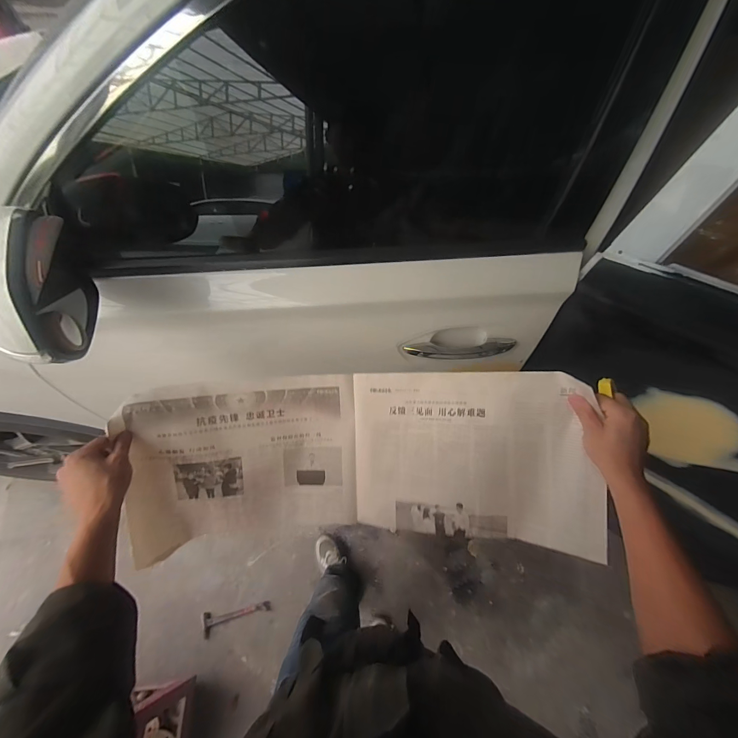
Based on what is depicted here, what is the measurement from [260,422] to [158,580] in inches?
44.80

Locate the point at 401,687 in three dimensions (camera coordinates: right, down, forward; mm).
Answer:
(29, 287, 297)

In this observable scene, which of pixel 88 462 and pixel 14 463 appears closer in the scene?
pixel 88 462

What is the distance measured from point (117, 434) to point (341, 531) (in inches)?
42.60

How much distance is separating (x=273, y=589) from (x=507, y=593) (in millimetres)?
885

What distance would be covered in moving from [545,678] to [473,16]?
6.664 ft

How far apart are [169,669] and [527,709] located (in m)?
1.226

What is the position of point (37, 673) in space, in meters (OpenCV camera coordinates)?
(-0.293, 0.269, 0.292)

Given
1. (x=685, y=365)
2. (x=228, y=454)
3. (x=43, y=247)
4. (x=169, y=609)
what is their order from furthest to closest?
1. (x=169, y=609)
2. (x=685, y=365)
3. (x=228, y=454)
4. (x=43, y=247)

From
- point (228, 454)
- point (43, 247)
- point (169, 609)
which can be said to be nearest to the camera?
point (43, 247)

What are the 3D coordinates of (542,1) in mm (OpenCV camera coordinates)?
(314, -665, 599)

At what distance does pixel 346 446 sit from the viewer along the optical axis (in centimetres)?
59.0

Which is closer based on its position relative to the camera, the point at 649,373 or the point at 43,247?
the point at 43,247

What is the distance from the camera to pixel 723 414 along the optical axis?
1.862 feet

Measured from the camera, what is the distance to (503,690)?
1135mm

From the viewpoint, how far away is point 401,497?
0.566 m

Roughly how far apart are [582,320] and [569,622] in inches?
45.71

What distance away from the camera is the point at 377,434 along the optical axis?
0.574m

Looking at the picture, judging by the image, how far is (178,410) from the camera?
1.708ft

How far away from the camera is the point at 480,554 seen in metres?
1.298

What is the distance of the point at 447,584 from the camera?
1261 mm

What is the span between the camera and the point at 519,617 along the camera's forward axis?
4.009ft

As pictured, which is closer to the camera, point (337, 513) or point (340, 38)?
point (337, 513)
